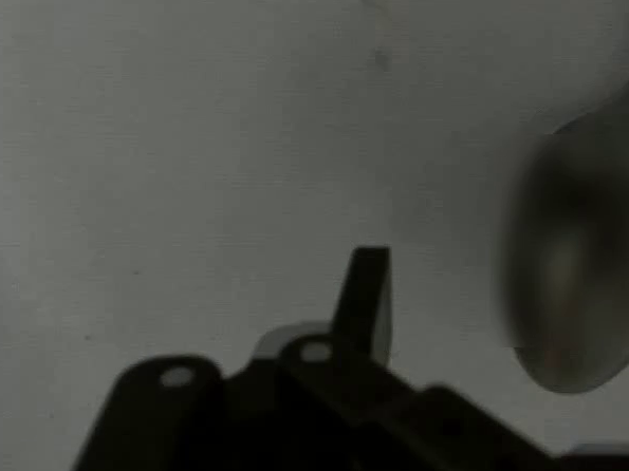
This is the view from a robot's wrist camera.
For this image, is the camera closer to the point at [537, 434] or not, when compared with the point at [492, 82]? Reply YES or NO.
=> NO
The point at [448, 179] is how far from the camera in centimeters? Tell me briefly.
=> Somewhere near 17.8 cm.
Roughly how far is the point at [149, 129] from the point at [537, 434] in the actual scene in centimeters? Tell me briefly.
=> Straight line: 12.5 cm.
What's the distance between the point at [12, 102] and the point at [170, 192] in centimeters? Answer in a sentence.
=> I'd say 4.1 cm.
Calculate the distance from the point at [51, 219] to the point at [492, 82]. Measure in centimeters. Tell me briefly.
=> 11.3 cm or so.
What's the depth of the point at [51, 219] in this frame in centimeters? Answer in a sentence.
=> It's 20.4 cm away.
